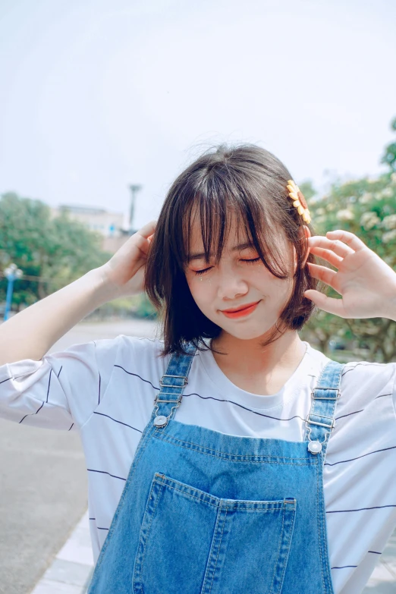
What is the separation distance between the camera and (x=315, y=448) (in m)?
0.76

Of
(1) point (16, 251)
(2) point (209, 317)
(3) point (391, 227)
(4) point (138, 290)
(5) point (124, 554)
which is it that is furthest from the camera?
(1) point (16, 251)

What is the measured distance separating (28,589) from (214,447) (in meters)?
1.35

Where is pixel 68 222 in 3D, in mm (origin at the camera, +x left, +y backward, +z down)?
(2171, -7480, -1248)

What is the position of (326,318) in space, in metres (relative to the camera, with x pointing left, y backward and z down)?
(-1.40, -4.86, 0.23)

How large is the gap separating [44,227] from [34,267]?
520 millimetres

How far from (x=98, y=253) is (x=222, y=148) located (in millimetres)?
5260

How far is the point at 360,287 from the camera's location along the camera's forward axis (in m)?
0.89

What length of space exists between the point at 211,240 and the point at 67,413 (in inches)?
16.9

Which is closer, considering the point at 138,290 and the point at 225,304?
the point at 225,304

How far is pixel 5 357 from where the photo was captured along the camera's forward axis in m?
0.84

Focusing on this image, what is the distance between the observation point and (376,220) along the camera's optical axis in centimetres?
404

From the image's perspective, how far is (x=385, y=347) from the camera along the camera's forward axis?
194 inches

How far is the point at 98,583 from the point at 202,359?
43 centimetres

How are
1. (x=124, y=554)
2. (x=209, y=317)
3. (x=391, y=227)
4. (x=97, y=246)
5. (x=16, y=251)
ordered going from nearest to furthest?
(x=124, y=554), (x=209, y=317), (x=391, y=227), (x=16, y=251), (x=97, y=246)

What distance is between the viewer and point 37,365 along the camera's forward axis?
0.85 m

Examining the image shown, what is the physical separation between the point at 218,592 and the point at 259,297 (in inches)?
19.1

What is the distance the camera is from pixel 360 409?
0.79 meters

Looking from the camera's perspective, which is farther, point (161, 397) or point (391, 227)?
point (391, 227)

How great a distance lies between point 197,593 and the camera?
27.7 inches

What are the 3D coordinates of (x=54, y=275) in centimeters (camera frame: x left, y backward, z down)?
(182, -563, -27)

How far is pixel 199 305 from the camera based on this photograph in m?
0.85
